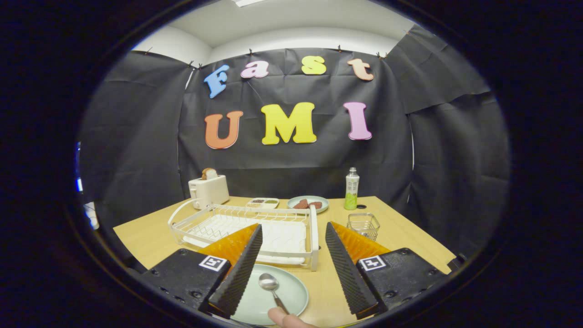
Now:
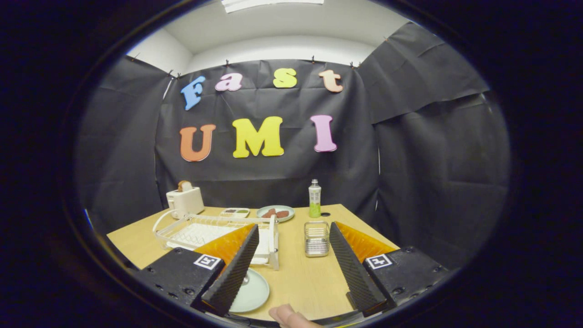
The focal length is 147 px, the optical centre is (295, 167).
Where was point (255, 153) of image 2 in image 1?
[285, 139]
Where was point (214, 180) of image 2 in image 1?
[242, 168]
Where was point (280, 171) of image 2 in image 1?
[312, 158]
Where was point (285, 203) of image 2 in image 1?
[318, 194]
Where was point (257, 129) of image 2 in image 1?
[287, 115]
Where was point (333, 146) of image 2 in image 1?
[368, 135]
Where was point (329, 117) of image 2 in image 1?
[362, 105]
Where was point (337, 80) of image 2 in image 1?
[366, 68]
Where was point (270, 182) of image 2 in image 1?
[302, 171]
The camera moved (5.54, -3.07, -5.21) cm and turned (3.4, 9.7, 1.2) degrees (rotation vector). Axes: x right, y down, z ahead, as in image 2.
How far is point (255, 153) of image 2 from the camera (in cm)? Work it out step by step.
In image 1: (285, 139)
Lens distortion: small
Corrected for the turn = (285, 139) rotated by (-3.4, -9.7, -1.2) degrees = (259, 148)
Shift in y = 148 - 153 = -5 px, too small to triangulate
Depth by eye ~ 93.4 cm
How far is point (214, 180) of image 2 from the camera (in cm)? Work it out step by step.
In image 1: (242, 168)
Lens distortion: too large to triangulate
Depth by eye ~ 90.1 cm
